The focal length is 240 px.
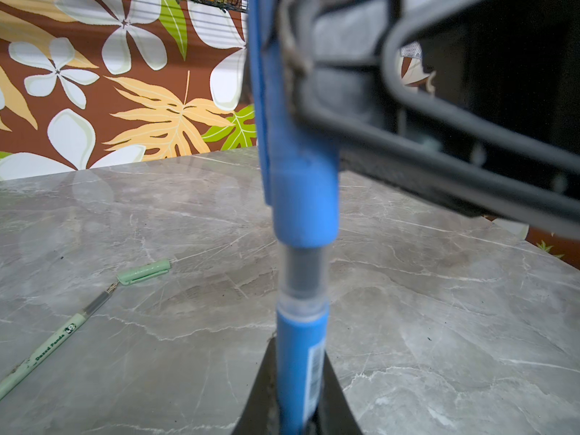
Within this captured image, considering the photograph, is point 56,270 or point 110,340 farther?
point 56,270

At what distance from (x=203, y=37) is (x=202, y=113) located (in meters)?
0.136

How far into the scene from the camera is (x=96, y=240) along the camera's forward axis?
1.136 ft

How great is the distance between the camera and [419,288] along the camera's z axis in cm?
36.2

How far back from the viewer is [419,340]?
298 mm

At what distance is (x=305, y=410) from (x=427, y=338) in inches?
12.05

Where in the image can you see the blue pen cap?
[301, 180]

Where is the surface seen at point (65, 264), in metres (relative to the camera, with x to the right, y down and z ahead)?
(-0.279, 0.055, 0.309)

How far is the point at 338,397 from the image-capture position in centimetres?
6.7

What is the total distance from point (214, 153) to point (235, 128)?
0.279 feet

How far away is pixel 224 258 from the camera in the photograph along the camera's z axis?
353 millimetres

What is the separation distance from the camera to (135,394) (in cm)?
22.0

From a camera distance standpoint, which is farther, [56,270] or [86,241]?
[86,241]

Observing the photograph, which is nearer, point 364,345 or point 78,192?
point 364,345

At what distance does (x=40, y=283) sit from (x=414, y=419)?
0.424 metres

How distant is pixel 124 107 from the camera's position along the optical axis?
0.466 metres

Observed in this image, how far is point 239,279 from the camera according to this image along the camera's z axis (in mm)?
330

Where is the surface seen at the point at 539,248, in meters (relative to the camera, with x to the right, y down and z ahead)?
(0.511, 0.058, 0.491)
